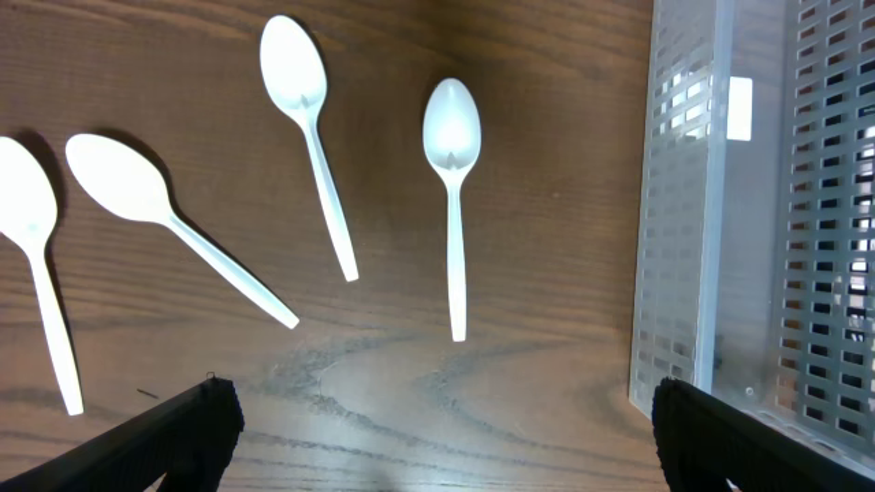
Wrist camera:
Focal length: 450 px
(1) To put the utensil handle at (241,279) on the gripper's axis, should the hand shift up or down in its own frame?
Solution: It's down.
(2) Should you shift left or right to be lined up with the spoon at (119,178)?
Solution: I'd say left.
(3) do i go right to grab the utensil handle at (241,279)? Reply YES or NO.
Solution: NO
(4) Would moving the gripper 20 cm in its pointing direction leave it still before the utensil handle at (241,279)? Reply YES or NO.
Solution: NO
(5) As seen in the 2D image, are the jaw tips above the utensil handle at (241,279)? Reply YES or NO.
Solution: NO.
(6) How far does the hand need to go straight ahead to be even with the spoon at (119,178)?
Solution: Around 18.8 cm to go.
